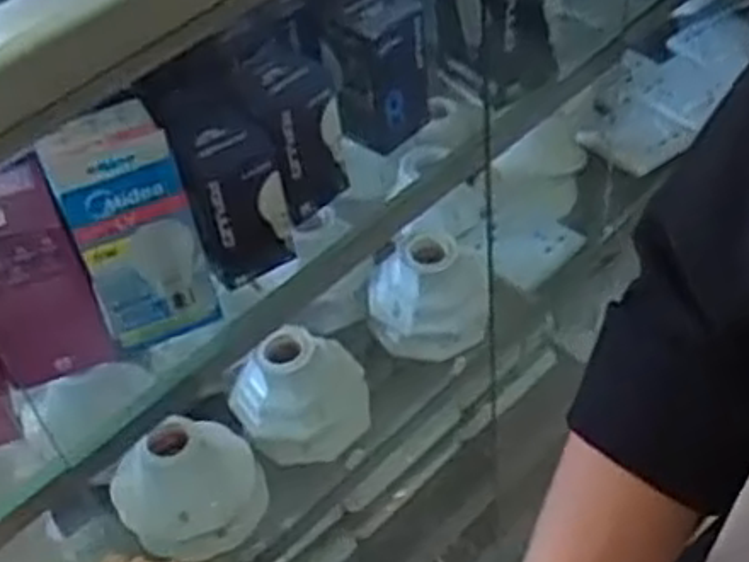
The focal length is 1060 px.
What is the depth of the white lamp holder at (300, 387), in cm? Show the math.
Opposite edges: (228, 396), (370, 396)
Physical size: about 11.5 cm
Size in the image = 370 - 228 = 142 px
Depth = focal length * physical size / size in the image = 1060 * 11.5 / 142 = 85.8 cm
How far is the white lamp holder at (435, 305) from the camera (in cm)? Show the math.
Opposite edges: (428, 231), (428, 363)
Physical size: about 11.5 cm
Size in the image = 363 - 231 = 132 px
Depth = focal length * physical size / size in the image = 1060 * 11.5 / 132 = 92.3 cm
